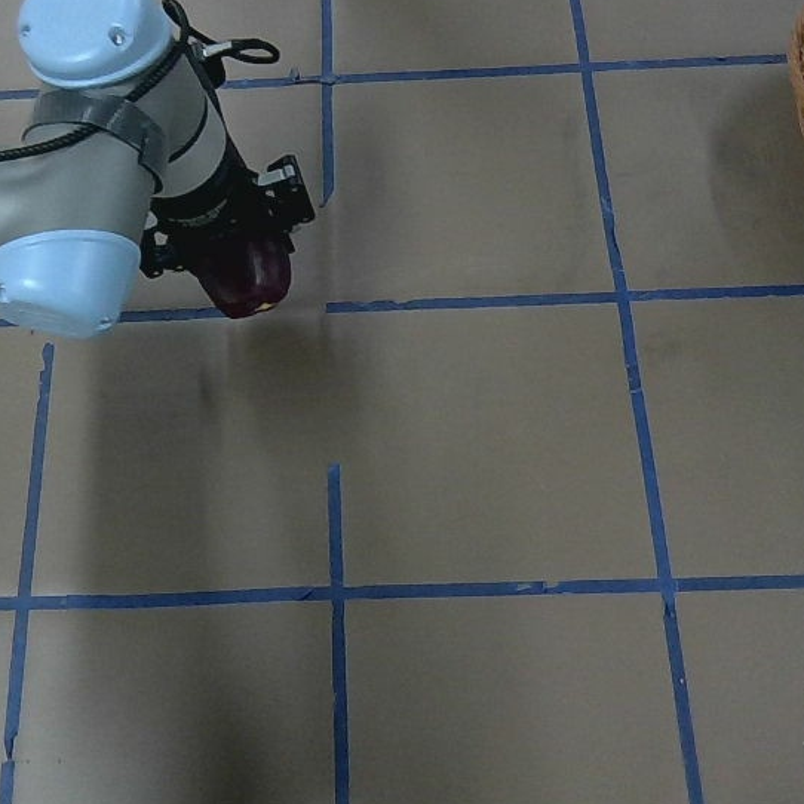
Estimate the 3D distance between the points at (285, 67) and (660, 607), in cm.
57.8
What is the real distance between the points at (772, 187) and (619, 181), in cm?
13.1
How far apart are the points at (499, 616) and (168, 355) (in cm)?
33.8
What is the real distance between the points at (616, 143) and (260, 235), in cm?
36.3
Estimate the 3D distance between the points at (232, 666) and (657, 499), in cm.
35.0
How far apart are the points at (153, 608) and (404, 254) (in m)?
0.360
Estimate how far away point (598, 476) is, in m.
0.810
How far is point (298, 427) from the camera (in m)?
0.840
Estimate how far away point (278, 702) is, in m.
0.754
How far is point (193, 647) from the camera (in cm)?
77.3
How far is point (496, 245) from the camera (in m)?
0.902
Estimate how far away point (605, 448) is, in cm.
82.3
